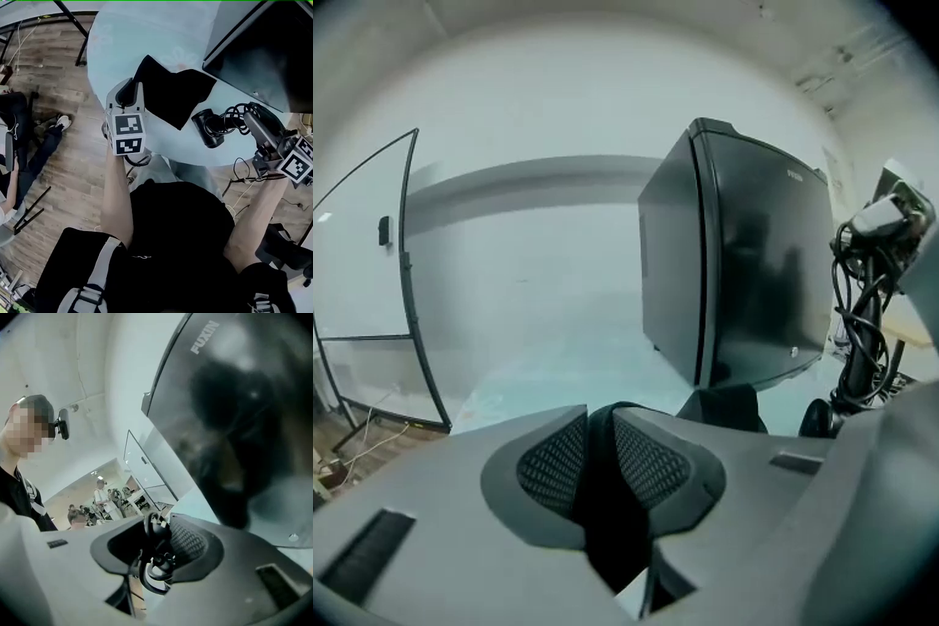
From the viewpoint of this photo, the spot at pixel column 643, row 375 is 42.2cm away.
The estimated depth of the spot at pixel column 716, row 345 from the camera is 28.4cm.
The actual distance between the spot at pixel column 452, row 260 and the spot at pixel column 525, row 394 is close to 81.8cm.
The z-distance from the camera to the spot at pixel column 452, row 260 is 64.7cm.
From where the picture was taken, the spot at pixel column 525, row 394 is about 33.7cm away.
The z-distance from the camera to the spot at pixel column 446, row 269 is 64.6cm.
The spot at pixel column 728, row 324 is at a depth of 27.2cm.
